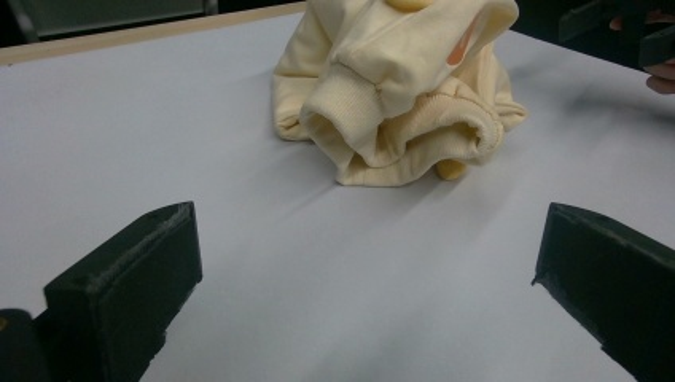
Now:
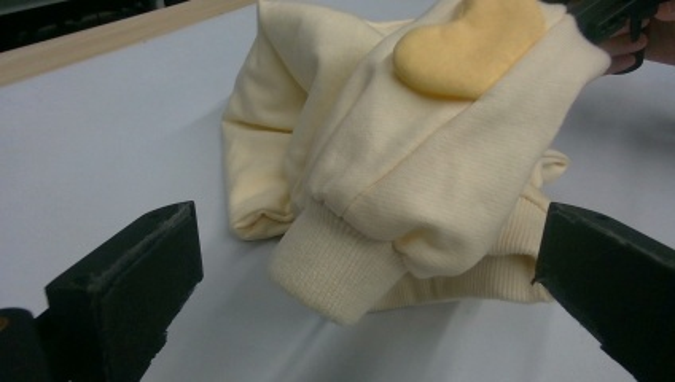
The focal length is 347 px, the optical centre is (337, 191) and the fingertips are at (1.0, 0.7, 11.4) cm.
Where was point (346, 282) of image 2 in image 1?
[347, 103]
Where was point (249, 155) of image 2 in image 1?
[291, 89]
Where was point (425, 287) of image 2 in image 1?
[406, 168]
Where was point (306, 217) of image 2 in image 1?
[328, 75]
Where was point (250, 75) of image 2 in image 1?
[298, 38]
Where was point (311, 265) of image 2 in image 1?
[328, 92]
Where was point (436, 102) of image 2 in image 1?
[404, 12]
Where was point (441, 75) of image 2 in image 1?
out of view
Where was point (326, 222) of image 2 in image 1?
[338, 72]
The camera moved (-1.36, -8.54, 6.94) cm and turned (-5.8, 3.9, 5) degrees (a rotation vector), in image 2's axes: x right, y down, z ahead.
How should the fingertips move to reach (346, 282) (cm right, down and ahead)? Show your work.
Match in image 1: (347, 103)
Lens distortion: small
With the camera's turn undone = (347, 103) rotated by (5.8, -3.9, -5) degrees = (314, 65)
Parallax in y = 65 - 282 = -217 px
Pixels from centre = 65 - 191 = -126 px
Depth = (focal length * move down - pixels from centre * move ahead) / parallax = (347 * (-8.54) - (-126) * 6.94) / (-217) = (-2963.38 - (-874.44)) / (-217) = -2088.94 / (-217) = 9.6 cm
Right of the camera = (x - centre x) * depth / focal length = (346 - 337) * 9.6 / 347 = 0.2 cm
Down from the camera = (y - centre y) * depth / focal length = (282 - 191) * 9.6 / 347 = 2.5 cm
Offset = (right, down, depth) - fingertips = (0.2, 2.5, 9.6) - (1.0, 0.7, 11.4) = (-0.8, 1.8, -1.8) cm
Would closing now pinch that exact spot? maybe
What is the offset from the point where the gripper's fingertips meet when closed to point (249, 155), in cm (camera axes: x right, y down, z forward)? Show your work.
Match in image 1: (291, 89)
Lens distortion: small
With the camera's turn undone = (291, 89) rotated by (5.8, -3.9, -5) degrees = (254, 54)
Parallax in y = 54 - 155 = -101 px
Pixels from centre = 54 - 191 = -137 px
Depth = (focal length * move down - pixels from centre * move ahead) / parallax = (347 * (-8.54) - (-137) * 6.94) / (-101) = (-2963.38 - (-950.78)) / (-101) = -2012.6 / (-101) = 19.9 cm
Right of the camera = (x - centre x) * depth / focal length = (249 - 337) * 19.9 / 347 = -5.0 cm
Down from the camera = (y - centre y) * depth / focal length = (155 - 191) * 19.9 / 347 = -2.1 cm
Offset = (right, down, depth) - fingertips = (-5.0, -2.1, 19.9) - (1.0, 0.7, 11.4) = (-6.0, -2.8, 8.5) cm
Would closing now pinch that exact spot? no
